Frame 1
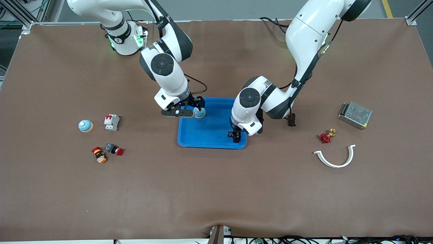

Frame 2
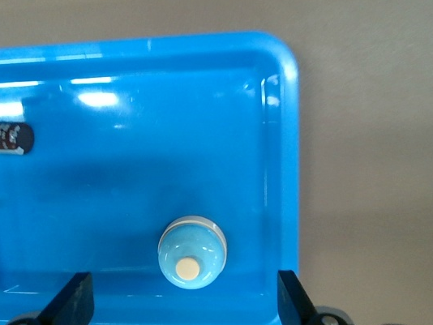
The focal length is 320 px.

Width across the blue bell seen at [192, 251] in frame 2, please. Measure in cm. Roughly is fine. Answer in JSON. {"answer_cm": 6}
